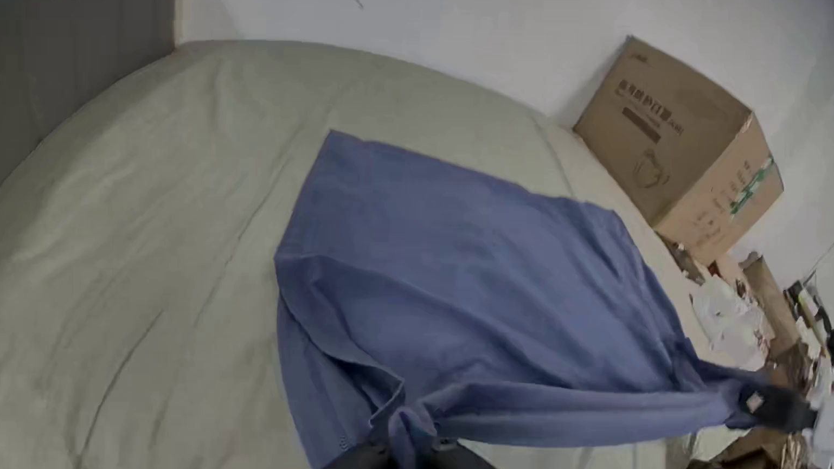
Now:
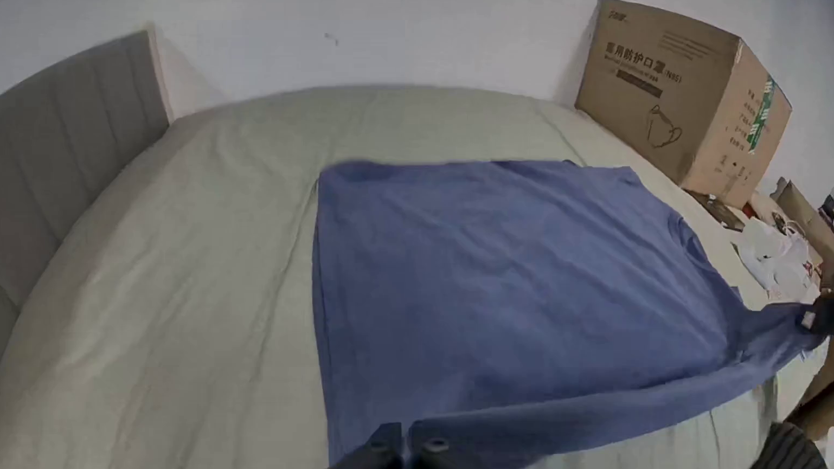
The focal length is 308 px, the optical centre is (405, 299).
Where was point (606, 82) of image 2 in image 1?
[609, 115]
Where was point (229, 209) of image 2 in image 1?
[215, 139]
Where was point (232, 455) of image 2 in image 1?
[170, 374]
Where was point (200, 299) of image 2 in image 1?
[168, 219]
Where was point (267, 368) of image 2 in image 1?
[220, 296]
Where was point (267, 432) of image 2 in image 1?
[208, 357]
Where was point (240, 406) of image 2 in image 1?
[186, 328]
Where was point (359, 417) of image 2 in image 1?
[300, 359]
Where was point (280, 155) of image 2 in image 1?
[277, 100]
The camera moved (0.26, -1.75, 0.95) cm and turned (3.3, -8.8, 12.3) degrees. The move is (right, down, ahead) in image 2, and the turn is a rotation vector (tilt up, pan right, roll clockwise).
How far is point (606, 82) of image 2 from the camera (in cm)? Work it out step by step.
In image 1: (609, 115)
Lens distortion: too large to triangulate
Depth ≈ 76.5 cm
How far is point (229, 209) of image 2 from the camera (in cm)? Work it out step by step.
In image 1: (215, 139)
Lens distortion: too large to triangulate
Depth ≈ 37.4 cm
